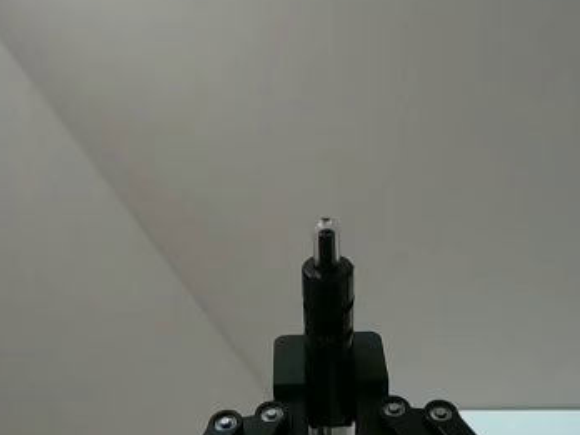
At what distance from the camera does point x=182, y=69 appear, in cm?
61.2 cm
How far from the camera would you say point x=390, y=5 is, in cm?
41.6 cm
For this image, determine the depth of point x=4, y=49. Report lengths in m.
0.789 m
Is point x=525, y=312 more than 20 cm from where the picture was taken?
yes
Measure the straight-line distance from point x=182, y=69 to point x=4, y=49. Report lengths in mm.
310 mm
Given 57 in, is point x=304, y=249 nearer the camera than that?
yes
